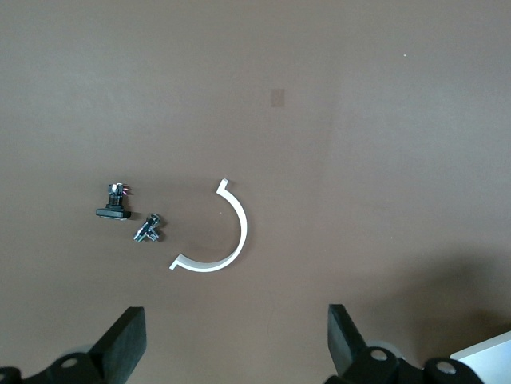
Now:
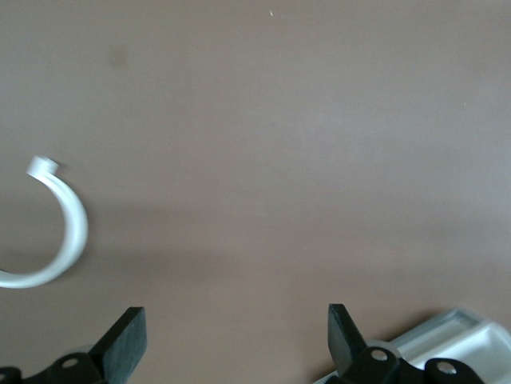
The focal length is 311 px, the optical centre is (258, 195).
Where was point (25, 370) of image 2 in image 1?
[205, 331]
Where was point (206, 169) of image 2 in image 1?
[344, 185]
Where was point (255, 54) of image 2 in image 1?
[389, 89]
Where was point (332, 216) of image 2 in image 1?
[452, 225]
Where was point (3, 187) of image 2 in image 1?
[194, 200]
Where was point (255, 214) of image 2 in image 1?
[384, 223]
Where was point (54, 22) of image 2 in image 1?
[232, 76]
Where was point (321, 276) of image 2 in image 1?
[439, 276]
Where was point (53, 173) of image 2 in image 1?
[228, 189]
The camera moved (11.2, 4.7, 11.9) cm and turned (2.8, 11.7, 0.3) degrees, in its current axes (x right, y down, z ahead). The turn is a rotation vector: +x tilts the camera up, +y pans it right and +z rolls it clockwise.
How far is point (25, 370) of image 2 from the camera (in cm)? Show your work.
Match in image 1: (205, 331)
Lens distortion: small
Without the rotation = (205, 331) rotated by (-2.8, -11.7, -0.3) degrees = (135, 359)
Shift in x = 135 − 25 = 110 px
Pixels from centre = 135 − 258 = -123 px
Depth = (focal length × move right − pixels from centre × move ahead) / shift = (311 × 11.2 − (-123) × 11.9) / 110 = (3483.2 − (-1463.7)) / 110 = 4946.9 / 110 = 45.0 cm
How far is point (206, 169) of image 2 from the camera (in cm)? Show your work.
Match in image 1: (344, 185)
Lens distortion: small
Without the rotation = (344, 185) rotated by (-2.8, -11.7, -0.3) degrees = (278, 200)
Shift in x = 278 − 206 = 72 px
Pixels from centre = 278 − 258 = 20 px
Depth = (focal length × move right − pixels from centre × move ahead) / shift = (311 × 11.2 − 20 × 11.9) / 72 = (3483.2 − 238) / 72 = 3245.2 / 72 = 45.1 cm
